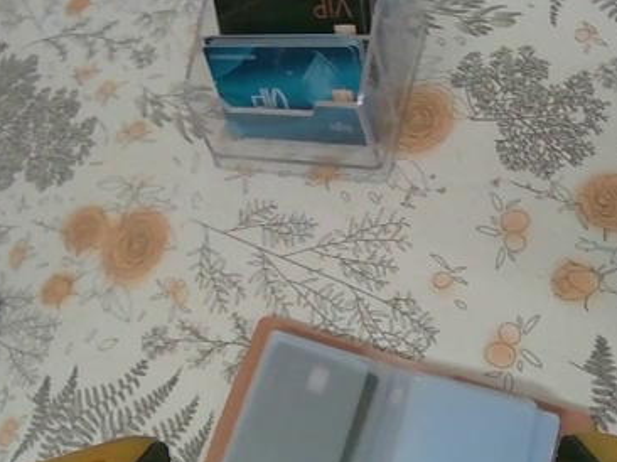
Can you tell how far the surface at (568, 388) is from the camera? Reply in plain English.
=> 10.3 inches or so.
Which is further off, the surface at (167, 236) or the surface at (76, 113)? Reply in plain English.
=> The surface at (76, 113), I'd say.
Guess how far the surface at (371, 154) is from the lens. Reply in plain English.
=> 13.1 inches from the camera.
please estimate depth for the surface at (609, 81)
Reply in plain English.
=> Estimated at 11.9 inches.
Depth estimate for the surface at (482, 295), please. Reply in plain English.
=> Depth: 11.4 inches.
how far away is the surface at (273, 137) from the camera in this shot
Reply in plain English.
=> Depth: 14.2 inches.
